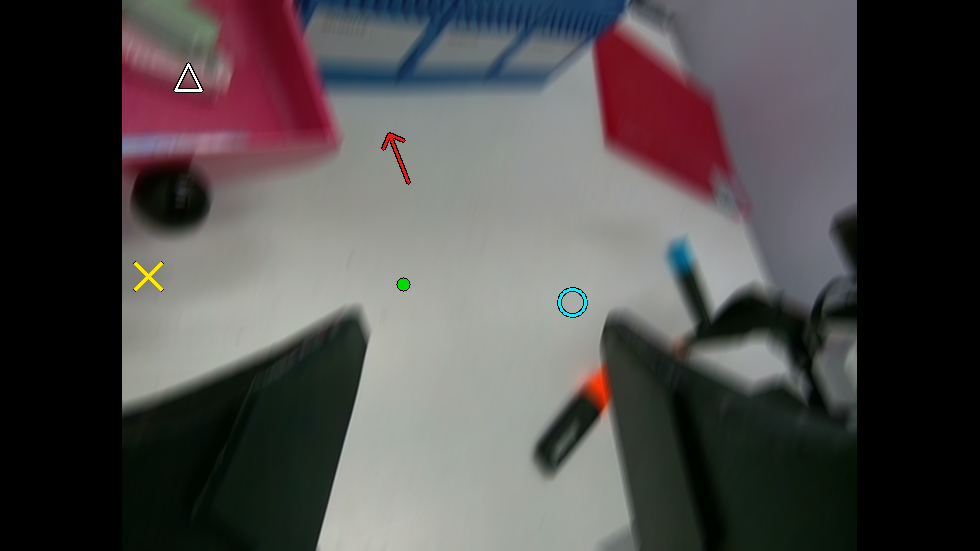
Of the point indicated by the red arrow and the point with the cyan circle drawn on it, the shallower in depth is the point indicated by the red arrow.
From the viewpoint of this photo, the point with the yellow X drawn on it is 28.0 cm away.
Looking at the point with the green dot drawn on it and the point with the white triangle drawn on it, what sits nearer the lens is the point with the white triangle drawn on it.
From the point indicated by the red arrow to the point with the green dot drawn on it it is 12.8 cm.
